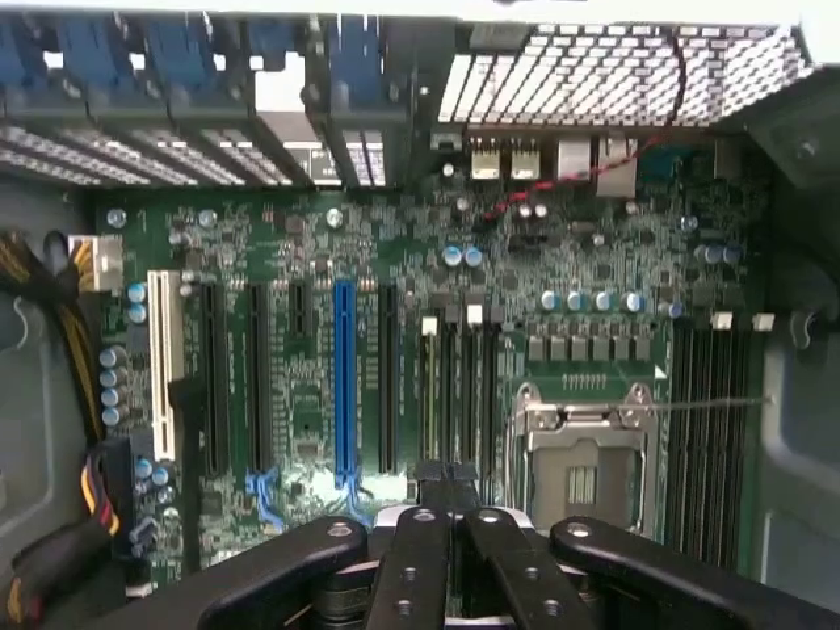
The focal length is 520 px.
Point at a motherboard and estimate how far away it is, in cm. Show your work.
Position in the image: (355, 337)
Edges: (102, 390), (672, 345)
Size in the image = sqrt((672 - 102)^2 + (390 - 345)^2) = 572 px
Actual size: about 27.4 cm
Distance from the camera = focal length * actual size / size in the image = 520 * 27.4 / 572 = 24.9 cm
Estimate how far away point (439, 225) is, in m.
0.246
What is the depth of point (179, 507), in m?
0.250
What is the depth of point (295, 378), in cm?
24.8
